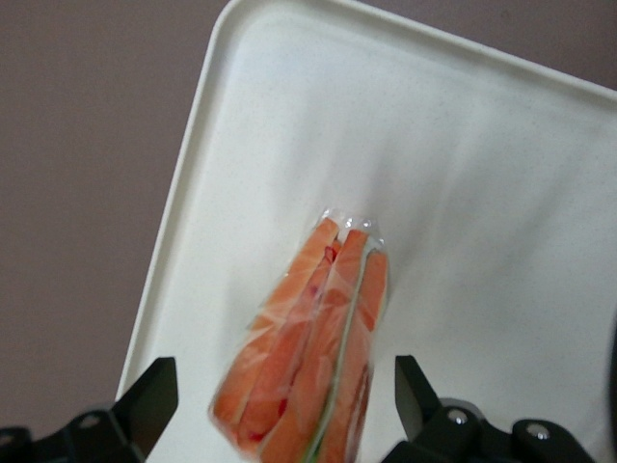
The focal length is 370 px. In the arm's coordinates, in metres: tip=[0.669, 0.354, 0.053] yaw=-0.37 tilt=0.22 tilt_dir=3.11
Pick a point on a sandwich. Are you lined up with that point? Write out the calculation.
Sandwich: at (313, 363)
Going straight down, the gripper lands at: (289, 359)
Gap right in the picture ≈ 0.016 m
Gap up in the picture ≈ 0.015 m
Picture right, in the arm's axes = (cos(yaw), sin(yaw)) = (cos(-0.37), sin(-0.37)) = (0.932, -0.362)
Picture up, in the arm's axes = (-sin(yaw), cos(yaw)) = (0.362, 0.932)
Move = gap right · picture right + gap up · picture up = 0.016 · (0.932, -0.362) + 0.015 · (0.362, 0.932) = (0.020, 0.008) m
New position = tip + move = (0.669, 0.354) + (0.020, 0.008) = (0.689, 0.362) m
Length of the move = √(0.020² + 0.008²) = 0.022 m
Lined up (within 0.02 m)? 0.022 ≥ 0.02, so no
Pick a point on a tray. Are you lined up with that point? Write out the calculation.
Tray: at (482, 192)
Going straight down, the gripper lands at: (289, 359)
Gap right in the picture ≈ 0.083 m
Gap up in the picture ≈ 0.064 m
Picture right, in the arm's axes = (cos(yaw), sin(yaw)) = (cos(-0.37), sin(-0.37)) = (0.932, -0.362)
Picture up, in the arm's axes = (-sin(yaw), cos(yaw)) = (0.362, 0.932)
Move = gap right · picture right + gap up · picture up = 0.083 · (0.932, -0.362) + 0.064 · (0.362, 0.932) = (0.101, 0.030) m
New position = tip + move = (0.669, 0.354) + (0.101, 0.030) = (0.770, 0.384) m
Length of the move = √(0.101² + 0.030²) = 0.105 m
Lined up (within 0.02 m)? 0.105 ≥ 0.02, so no
